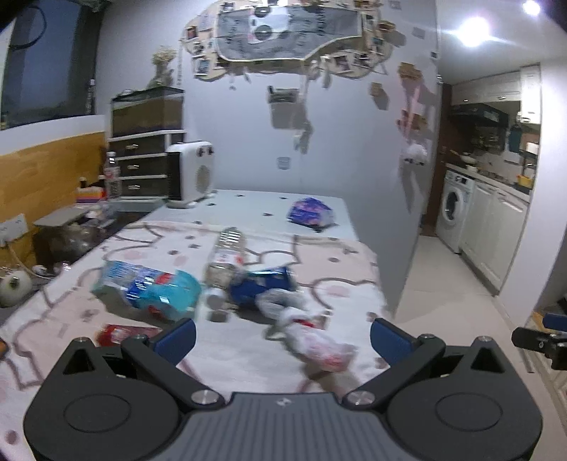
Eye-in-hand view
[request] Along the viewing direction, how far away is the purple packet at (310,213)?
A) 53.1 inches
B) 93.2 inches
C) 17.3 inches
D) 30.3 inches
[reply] D)
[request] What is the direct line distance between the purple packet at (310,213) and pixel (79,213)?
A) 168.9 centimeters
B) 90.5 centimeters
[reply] B)
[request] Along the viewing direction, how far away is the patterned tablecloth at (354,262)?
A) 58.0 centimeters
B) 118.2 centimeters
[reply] A)
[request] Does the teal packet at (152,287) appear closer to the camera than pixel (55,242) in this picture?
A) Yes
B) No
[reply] A)
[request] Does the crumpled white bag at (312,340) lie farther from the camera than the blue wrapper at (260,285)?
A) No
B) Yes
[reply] A)
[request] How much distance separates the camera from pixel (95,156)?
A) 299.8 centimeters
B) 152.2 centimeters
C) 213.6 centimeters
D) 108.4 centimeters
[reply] D)
